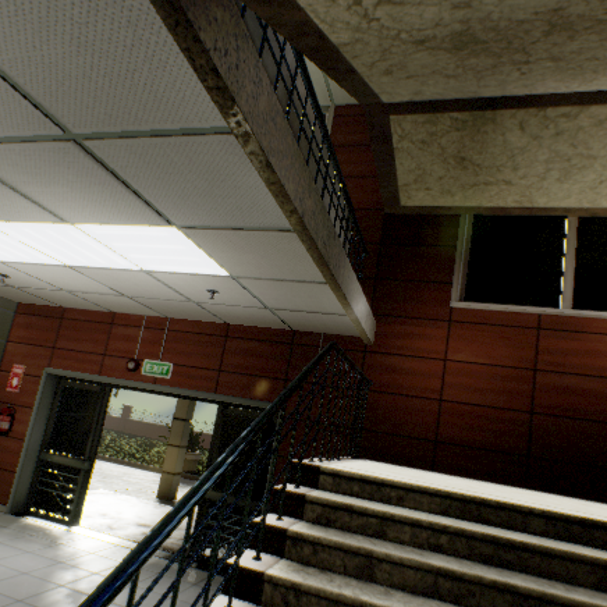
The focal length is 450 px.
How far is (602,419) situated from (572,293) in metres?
1.55

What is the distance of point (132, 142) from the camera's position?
7.99 feet

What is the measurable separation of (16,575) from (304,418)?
356 centimetres

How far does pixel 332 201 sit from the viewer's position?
431cm

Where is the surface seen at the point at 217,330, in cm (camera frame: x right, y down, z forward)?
(-124, 42, 645)

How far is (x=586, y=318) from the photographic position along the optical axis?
17.0ft

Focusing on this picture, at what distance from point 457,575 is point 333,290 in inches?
92.9

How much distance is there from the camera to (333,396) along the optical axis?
5681 millimetres

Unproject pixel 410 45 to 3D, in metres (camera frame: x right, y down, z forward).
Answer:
(0.59, -1.41, 2.65)

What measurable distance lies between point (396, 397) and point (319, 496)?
2.87 meters

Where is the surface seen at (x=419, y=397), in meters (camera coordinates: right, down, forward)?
(1.43, 1.18, 5.38)

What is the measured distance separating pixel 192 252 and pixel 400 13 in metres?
2.34

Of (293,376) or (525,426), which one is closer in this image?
(525,426)

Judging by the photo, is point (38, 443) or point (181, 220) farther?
point (38, 443)

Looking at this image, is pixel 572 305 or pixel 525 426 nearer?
pixel 525 426

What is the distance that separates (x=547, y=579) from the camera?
2.29 m

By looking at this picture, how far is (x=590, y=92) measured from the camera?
387 centimetres

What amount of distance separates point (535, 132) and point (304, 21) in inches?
119

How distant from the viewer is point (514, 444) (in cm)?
493

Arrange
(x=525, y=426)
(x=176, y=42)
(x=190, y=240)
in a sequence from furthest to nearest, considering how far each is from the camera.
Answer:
1. (x=525, y=426)
2. (x=190, y=240)
3. (x=176, y=42)

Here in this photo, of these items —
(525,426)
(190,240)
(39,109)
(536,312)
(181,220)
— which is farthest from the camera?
(536,312)

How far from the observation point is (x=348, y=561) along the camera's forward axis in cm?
237

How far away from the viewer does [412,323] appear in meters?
5.70
